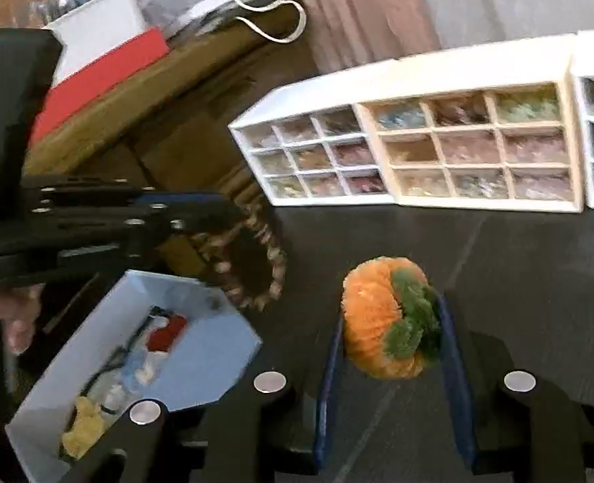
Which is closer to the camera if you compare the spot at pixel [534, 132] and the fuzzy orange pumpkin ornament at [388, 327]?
the fuzzy orange pumpkin ornament at [388, 327]
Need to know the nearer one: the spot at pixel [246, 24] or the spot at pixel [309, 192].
the spot at pixel [309, 192]
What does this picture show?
A gripper holds a fuzzy orange and green pumpkin above a dark surface, with an open light blue box, a beaded loop and white and wooden compartment organizers nearby.
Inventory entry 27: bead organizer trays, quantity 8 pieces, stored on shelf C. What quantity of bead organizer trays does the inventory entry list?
The entry lists 8 pieces.
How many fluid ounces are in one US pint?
16 US fluid ounces
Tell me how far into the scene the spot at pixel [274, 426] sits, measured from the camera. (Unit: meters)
0.076 m
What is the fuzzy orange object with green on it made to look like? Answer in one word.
Pumpkin
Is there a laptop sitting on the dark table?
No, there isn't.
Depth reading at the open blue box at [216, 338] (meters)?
0.300 m
